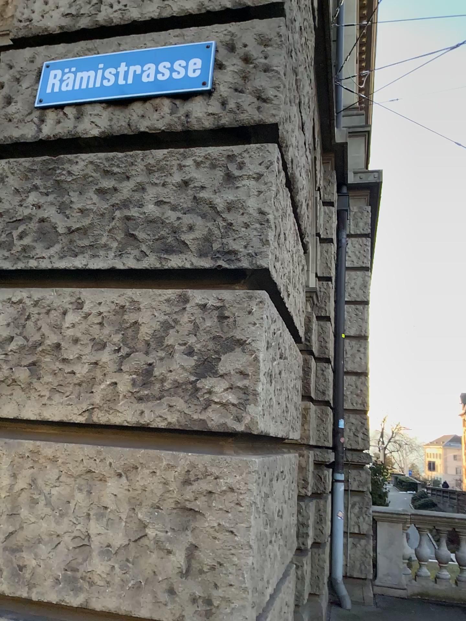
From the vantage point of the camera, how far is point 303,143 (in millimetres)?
1743

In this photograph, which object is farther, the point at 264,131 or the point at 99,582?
the point at 264,131

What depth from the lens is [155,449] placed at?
5.04ft

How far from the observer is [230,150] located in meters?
1.74

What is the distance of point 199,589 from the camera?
140 centimetres

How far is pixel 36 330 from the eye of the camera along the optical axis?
174cm

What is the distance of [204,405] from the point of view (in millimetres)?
1532

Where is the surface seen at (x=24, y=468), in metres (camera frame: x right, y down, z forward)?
(-0.65, 0.51, 1.61)

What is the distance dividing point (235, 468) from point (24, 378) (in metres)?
0.77

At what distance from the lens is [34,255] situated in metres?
1.83

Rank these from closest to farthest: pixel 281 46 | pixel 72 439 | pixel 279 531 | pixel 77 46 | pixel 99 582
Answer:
pixel 99 582, pixel 72 439, pixel 281 46, pixel 279 531, pixel 77 46

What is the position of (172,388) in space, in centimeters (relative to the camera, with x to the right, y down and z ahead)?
(-18, 26, 157)

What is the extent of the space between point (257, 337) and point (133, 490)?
59 cm

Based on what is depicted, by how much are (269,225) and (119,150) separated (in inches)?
25.7

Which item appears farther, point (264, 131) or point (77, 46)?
point (77, 46)

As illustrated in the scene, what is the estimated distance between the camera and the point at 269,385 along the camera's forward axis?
1742 mm

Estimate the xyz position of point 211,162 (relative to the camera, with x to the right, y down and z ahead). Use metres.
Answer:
(-0.07, -0.48, 1.75)

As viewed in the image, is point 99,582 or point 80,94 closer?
point 99,582

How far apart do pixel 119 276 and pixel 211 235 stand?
0.37m

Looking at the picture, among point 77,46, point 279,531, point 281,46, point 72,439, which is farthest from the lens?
point 77,46

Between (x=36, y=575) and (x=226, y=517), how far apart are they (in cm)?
60

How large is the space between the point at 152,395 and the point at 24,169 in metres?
1.02

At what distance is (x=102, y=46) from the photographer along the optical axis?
2.02 metres
